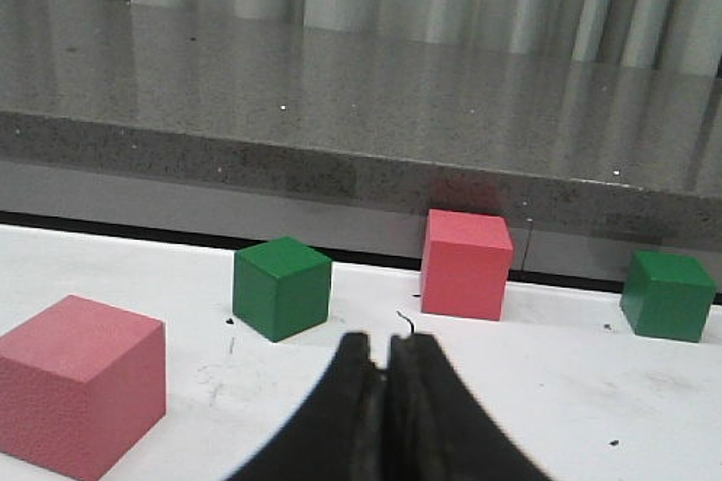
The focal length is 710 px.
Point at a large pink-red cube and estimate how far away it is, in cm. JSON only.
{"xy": [73, 377], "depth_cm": 31.9}
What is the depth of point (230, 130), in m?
0.570
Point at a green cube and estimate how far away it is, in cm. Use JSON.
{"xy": [281, 275], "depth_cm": 45.2}
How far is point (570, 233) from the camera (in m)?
0.575
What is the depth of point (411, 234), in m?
0.584
